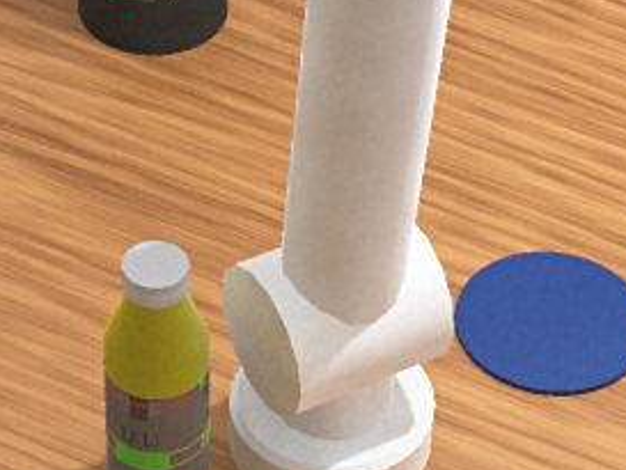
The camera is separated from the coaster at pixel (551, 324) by 1.38 metres.
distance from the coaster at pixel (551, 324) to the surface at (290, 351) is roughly 0.22 metres
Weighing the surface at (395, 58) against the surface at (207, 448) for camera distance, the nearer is the surface at (395, 58).
